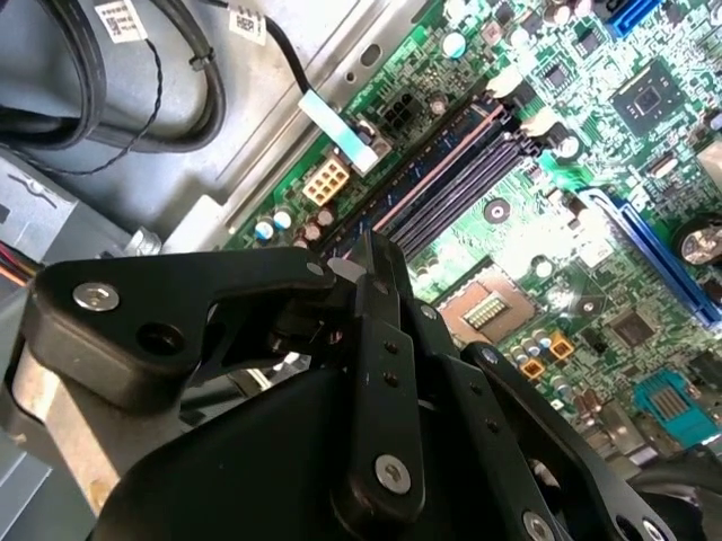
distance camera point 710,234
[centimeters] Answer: About 20.1 cm.
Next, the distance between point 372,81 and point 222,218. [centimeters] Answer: I'd say 9.3 cm.
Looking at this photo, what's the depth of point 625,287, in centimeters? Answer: That's 22.1 cm.
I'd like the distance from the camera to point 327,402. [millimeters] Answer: Roughly 81 mm from the viewpoint.
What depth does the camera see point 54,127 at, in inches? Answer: The depth is 6.7 in.
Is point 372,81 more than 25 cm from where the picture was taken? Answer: No
